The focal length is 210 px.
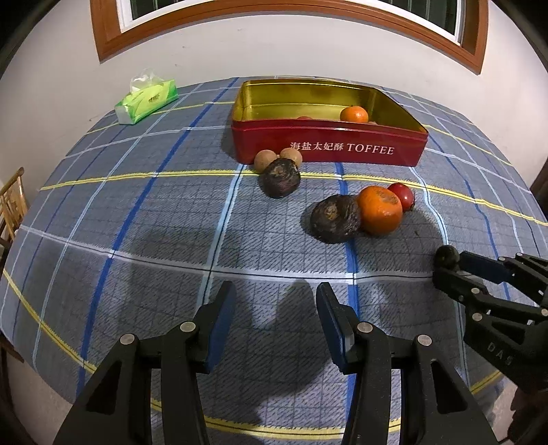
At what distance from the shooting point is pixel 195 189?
19.8cm

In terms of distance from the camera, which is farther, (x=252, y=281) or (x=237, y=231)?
(x=237, y=231)

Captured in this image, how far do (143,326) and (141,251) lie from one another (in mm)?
67

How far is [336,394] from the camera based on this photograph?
0.096 m

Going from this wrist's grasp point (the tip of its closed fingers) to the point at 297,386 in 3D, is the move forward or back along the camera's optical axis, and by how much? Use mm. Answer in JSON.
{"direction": "back", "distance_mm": 29}

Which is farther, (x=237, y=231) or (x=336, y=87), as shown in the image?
(x=336, y=87)

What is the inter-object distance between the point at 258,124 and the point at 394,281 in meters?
0.180

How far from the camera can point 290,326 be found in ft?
0.411

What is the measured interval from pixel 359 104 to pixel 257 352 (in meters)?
0.403

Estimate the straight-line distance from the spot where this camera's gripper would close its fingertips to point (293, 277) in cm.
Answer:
2.0

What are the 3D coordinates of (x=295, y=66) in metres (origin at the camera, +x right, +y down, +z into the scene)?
(0.064, -0.535, 0.527)

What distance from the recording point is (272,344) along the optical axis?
11.8 centimetres

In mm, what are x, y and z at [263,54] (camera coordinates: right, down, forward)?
(-37, -562, 497)

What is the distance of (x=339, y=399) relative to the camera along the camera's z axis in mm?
94

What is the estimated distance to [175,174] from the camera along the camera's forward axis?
21.6cm

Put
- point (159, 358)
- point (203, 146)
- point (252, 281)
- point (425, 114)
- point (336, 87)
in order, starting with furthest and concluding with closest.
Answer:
point (425, 114) > point (336, 87) > point (203, 146) > point (252, 281) > point (159, 358)

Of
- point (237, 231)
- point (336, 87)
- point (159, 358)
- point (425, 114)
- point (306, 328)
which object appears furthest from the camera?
point (425, 114)

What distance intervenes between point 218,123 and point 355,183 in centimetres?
22.2

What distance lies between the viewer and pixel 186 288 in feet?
0.461

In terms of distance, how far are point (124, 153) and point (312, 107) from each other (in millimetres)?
324

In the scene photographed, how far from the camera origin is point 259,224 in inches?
6.75

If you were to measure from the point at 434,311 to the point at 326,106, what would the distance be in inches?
13.58

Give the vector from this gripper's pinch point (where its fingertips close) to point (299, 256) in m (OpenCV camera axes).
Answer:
(0.018, -0.016, 0.024)

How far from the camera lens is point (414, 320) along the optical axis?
0.120 m

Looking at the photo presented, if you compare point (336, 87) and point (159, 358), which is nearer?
point (159, 358)

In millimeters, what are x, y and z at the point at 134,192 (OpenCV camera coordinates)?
(-163, -44, 201)

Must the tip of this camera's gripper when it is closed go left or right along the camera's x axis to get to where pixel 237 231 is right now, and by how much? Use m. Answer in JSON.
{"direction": "left", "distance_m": 0.030}
